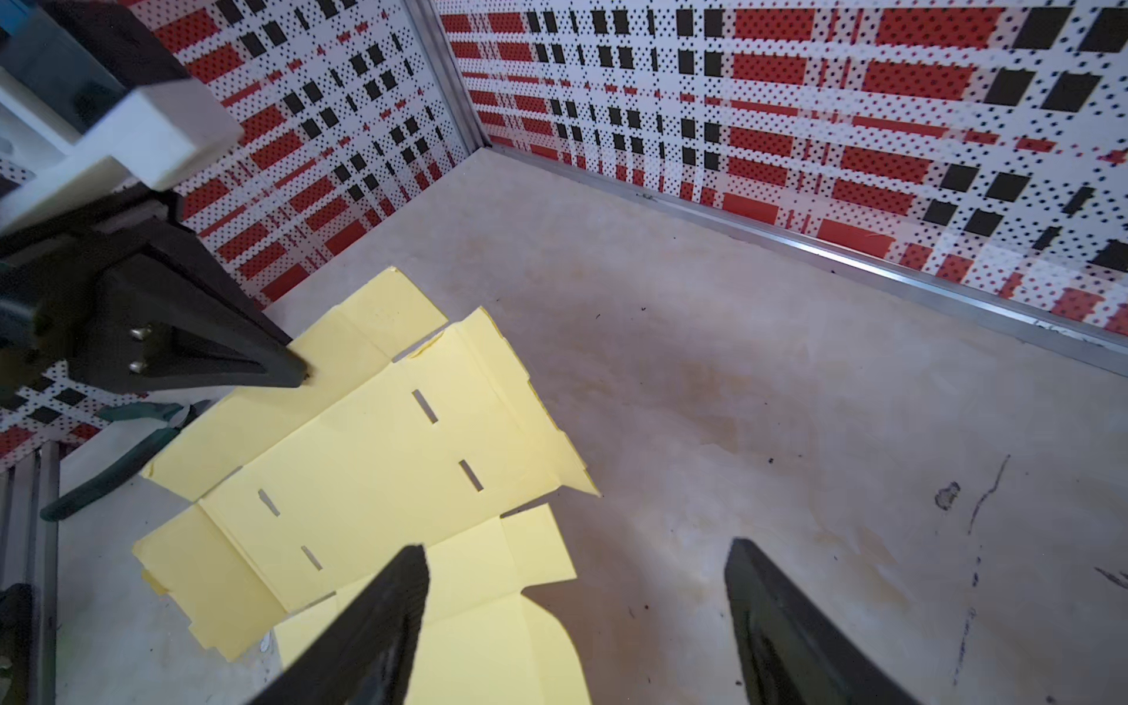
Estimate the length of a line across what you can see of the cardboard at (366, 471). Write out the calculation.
True size ≈ 22.8 cm
Edge pixels: (170, 445), (541, 495)
Apparent size = √((541 - 170)² + (495 - 445)²) = 374 px
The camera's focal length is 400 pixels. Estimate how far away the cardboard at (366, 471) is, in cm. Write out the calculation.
Distance = focal length · true size / apparent size = 400 · 22.8 / 374 = 24.4 cm
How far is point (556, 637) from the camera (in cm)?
20.4
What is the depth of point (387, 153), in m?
0.670
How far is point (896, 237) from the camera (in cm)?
38.9
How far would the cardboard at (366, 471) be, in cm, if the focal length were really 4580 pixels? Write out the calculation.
Distance = focal length · true size / apparent size = 4580 · 22.8 / 374 = 279.2 cm
